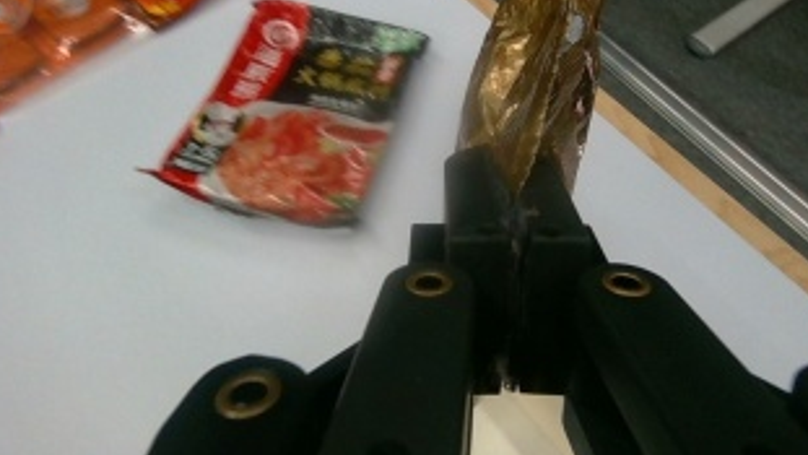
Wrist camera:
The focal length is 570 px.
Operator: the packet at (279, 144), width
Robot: Approximately 13.8 cm.
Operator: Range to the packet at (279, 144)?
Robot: About 39.5 cm from the camera.
